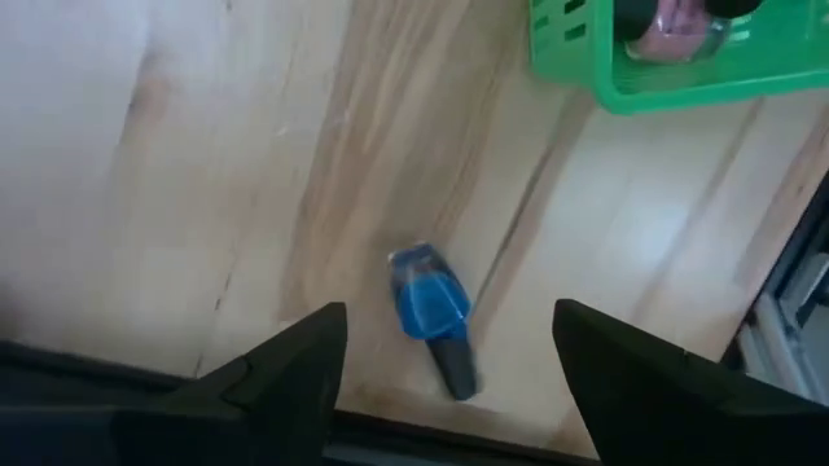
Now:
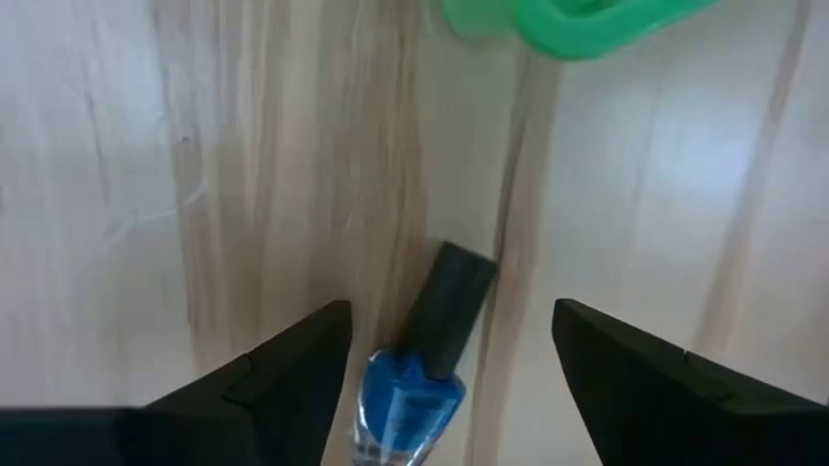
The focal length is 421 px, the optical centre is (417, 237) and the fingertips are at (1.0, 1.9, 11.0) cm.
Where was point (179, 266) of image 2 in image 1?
[309, 165]
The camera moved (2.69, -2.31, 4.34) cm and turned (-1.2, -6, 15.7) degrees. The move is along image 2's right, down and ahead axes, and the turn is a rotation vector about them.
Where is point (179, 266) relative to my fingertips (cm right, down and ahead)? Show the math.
Same point in image 1: (309, 165)
Lens distortion: small
Corrected for the turn = (309, 165) rotated by (1.2, 6, -15.7) degrees = (338, 183)
Disparity in x = 338 − 179 = 159 px
Pixels from centre = 338 − 417 = -79 px
Depth = (focal length × move right − pixels from centre × move ahead) / disparity = (421 × 2.69 − (-79) × 4.34) / 159 = (1132.49 − (-342.86)) / 159 = 1475.35 / 159 = 9.3 cm
Right of the camera = (x − centre x) × depth / focal length = (179 − 417) × 9.3 / 421 = -5.3 cm
Down from the camera = (y − centre y) × depth / focal length = (266 − 237) × 9.3 / 421 = 0.6 cm
Offset = (right, down, depth) − fingertips = (-5.3, 0.6, 9.3) − (1.0, 1.9, 11.0) = (-6.3, -1.3, -1.7) cm
Between the fingers? no
